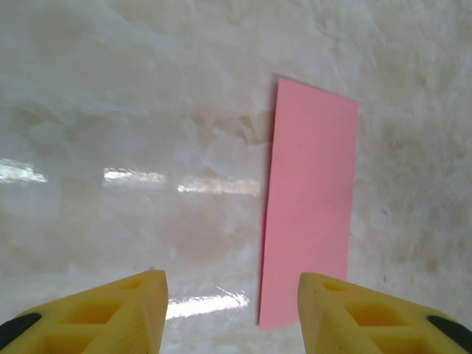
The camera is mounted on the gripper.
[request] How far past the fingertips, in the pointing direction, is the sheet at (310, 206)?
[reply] It's 5 inches.
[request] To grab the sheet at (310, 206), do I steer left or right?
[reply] Right.
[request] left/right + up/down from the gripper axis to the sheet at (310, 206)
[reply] The gripper should go 3 inches to the right and 2 inches down.
